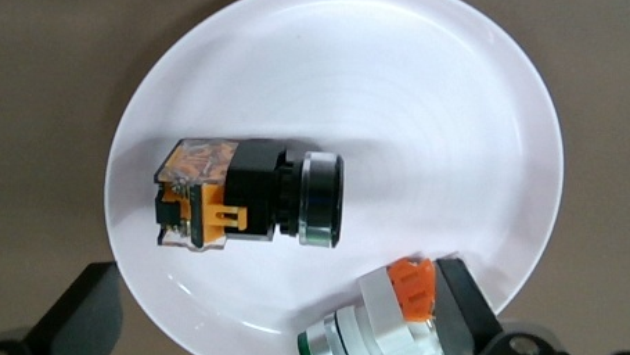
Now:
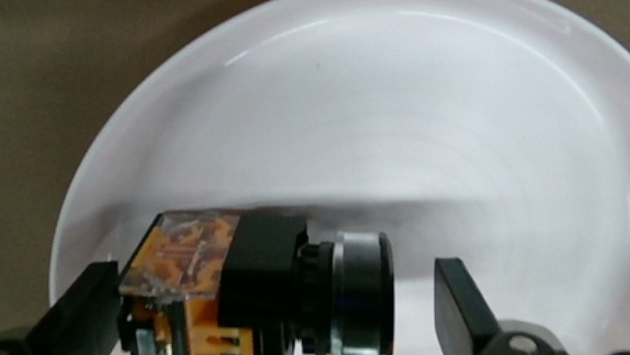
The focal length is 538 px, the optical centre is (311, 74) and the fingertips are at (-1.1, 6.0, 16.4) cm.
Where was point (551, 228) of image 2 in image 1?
[465, 168]
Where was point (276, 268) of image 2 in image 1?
[263, 169]
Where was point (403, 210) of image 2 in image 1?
[357, 146]
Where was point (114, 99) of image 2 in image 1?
[151, 58]
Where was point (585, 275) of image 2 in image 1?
[488, 203]
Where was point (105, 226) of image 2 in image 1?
[143, 147]
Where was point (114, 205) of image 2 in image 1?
[149, 138]
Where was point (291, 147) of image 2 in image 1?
[277, 95]
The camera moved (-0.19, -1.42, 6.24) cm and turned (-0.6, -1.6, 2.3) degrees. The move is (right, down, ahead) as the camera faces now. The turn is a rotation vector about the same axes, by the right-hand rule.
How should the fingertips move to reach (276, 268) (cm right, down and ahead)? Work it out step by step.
Match in image 1: (263, 169)
Lens distortion: small
Corrected for the turn = (263, 169) rotated by (0.6, 1.6, -2.3) degrees = (282, 165)
Shift in y = 165 - 268 = -103 px
Pixels from centre = 165 - 74 = 91 px
Depth = (focal length * move down - pixels from centre * move ahead) / shift = (538 * (-1.42) - 91 * 6.24) / (-103) = (-763.96 - 567.84) / (-103) = -1331.8 / (-103) = 12.9 cm
Right of the camera = (x - centre x) * depth / focal length = (276 - 311) * 12.9 / 538 = -0.8 cm
Down from the camera = (y - centre y) * depth / focal length = (268 - 74) * 12.9 / 538 = 4.7 cm
Offset = (right, down, depth) - fingertips = (-0.8, 4.7, 12.9) - (-1.1, 6.0, 16.4) = (0.3, -1.3, -3.5) cm
Between the fingers? maybe
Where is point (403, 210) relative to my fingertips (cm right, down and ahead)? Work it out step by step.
Match in image 1: (357, 146)
Lens distortion: small
Corrected for the turn = (357, 146) rotated by (0.6, 1.6, -2.3) degrees = (375, 138)
Shift in y = 138 - 210 = -72 px
Pixels from centre = 138 - 74 = 64 px
Depth = (focal length * move down - pixels from centre * move ahead) / shift = (538 * (-1.42) - 64 * 6.24) / (-72) = (-763.96 - 399.36) / (-72) = -1163.32 / (-72) = 16.2 cm
Right of the camera = (x - centre x) * depth / focal length = (403 - 311) * 16.2 / 538 = 2.8 cm
Down from the camera = (y - centre y) * depth / focal length = (210 - 74) * 16.2 / 538 = 4.1 cm
Offset = (right, down, depth) - fingertips = (2.8, 4.1, 16.2) - (-1.1, 6.0, 16.4) = (3.9, -1.9, -0.2) cm
Between the fingers? no
